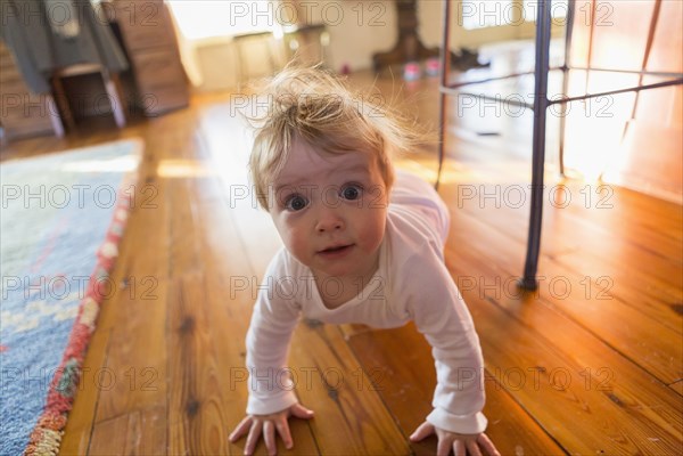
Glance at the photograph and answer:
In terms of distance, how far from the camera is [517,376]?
66 centimetres

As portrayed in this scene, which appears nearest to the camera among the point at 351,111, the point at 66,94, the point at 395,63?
the point at 351,111

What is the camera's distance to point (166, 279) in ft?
3.48

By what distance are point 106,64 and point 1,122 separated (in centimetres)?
77

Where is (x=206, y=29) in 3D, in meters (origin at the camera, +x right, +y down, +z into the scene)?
(-1.19, -1.76, 4.26)

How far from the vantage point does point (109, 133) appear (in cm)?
284

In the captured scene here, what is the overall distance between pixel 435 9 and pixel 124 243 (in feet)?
13.9

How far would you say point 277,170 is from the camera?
1.72 ft

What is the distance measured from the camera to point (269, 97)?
0.57 metres

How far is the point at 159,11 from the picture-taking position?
10.8 ft

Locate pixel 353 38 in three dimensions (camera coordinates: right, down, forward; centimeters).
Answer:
(11, -178, 452)

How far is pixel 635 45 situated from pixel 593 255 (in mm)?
530

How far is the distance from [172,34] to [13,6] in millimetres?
1107

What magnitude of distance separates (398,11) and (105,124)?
2662mm

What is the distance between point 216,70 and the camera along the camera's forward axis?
4.40 m

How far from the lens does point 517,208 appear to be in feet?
3.88

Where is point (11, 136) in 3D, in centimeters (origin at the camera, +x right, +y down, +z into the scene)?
(-200, -56, 292)

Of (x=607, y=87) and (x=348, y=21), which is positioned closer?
(x=607, y=87)

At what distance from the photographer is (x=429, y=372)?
70cm

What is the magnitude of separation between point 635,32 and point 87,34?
2664 millimetres

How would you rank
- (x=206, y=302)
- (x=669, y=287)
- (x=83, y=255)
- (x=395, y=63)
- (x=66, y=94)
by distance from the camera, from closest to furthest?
(x=669, y=287)
(x=206, y=302)
(x=83, y=255)
(x=66, y=94)
(x=395, y=63)

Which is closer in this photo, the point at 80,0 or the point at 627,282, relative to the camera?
the point at 627,282

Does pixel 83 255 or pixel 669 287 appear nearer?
pixel 669 287
